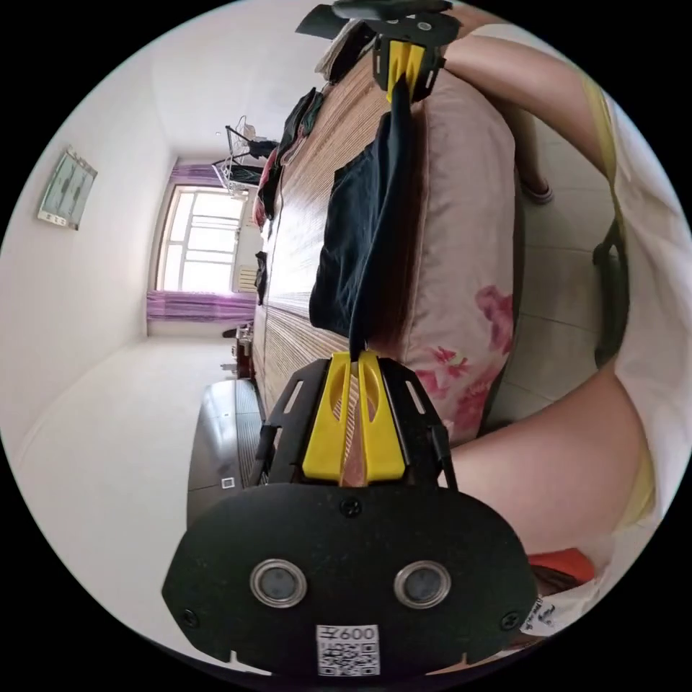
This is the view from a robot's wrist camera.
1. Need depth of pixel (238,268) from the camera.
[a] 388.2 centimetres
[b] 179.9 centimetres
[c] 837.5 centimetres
[a]
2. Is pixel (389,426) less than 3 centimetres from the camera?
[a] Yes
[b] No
[b]
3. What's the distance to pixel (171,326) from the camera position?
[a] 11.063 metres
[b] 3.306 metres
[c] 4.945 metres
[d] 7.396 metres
[b]
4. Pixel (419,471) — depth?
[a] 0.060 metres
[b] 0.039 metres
[a]
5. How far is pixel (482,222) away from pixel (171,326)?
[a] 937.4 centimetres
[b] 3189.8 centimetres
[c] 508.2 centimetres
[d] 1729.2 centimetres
[c]
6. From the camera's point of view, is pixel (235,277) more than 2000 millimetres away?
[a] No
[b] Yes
[b]
